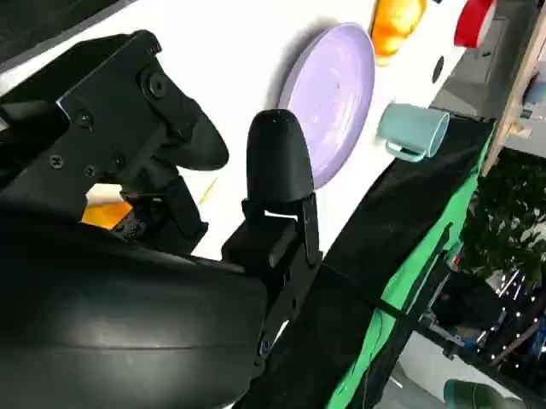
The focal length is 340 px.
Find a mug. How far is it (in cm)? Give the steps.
Position in the image: (414, 131)
Edges: (379, 124), (443, 140)
Size in the image = √((443 - 379)² + (140 - 124)²) = 66 px
Real size ≈ 11.5 cm
Distance from the camera = focal length · real size / size in the image = 340 · 11.5 / 66 = 59.2 cm
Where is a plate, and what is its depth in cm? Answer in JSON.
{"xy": [333, 95], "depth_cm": 41.0}
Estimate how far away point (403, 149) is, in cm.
60.2
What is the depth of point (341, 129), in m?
0.453
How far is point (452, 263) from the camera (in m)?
1.514
